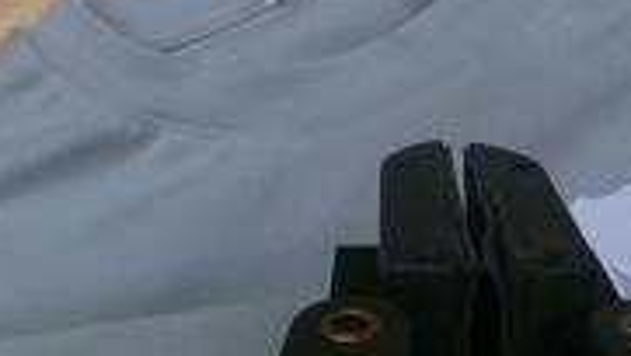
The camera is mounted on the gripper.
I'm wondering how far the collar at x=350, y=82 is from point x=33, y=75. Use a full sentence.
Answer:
Point x=33, y=75 and the collar at x=350, y=82 sit about 8.2 centimetres from each other.
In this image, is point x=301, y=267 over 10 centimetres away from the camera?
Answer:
Yes.
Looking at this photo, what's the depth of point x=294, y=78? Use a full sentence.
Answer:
The distance between the lens and point x=294, y=78 is 19.5 centimetres.
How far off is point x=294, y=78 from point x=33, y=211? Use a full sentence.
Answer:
From point x=33, y=211 to point x=294, y=78 it is 7.3 centimetres.
